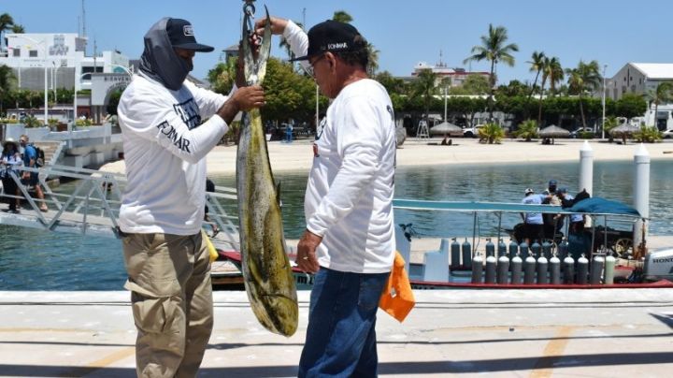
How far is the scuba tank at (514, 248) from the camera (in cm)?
1355.5
